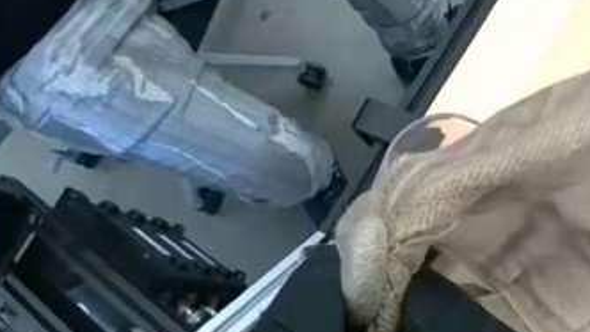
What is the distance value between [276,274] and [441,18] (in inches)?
33.09

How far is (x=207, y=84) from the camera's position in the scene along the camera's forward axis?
2.502ft

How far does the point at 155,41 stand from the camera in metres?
0.776

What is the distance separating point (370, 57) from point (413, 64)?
0.489 feet

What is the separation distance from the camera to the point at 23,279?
45.2 cm

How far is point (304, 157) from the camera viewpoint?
76.1cm

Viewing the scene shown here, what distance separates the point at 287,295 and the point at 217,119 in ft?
2.201

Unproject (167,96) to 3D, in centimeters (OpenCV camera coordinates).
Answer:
(-16.4, -8.9, 74.1)

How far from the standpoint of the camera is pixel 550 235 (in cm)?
13.4

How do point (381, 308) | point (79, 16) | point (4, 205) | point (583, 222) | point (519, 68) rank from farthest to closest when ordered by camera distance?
point (79, 16) → point (4, 205) → point (519, 68) → point (583, 222) → point (381, 308)

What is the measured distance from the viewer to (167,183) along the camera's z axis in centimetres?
135.1

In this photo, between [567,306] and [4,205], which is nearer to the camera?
[567,306]

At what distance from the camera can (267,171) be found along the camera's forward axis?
0.753m

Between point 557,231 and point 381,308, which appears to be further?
point 557,231

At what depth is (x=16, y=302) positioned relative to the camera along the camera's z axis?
0.446 meters

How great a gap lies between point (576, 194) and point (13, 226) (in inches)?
17.00

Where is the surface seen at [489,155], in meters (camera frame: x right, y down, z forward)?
(0.035, -0.002, 0.103)

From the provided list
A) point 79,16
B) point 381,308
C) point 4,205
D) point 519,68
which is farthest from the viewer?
point 79,16

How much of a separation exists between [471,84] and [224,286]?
0.254 metres

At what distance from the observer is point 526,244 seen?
0.439 ft

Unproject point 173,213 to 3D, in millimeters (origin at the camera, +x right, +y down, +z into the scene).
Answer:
(-281, 111, 1326)

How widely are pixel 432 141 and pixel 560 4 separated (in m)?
0.127

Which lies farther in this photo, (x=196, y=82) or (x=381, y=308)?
(x=196, y=82)
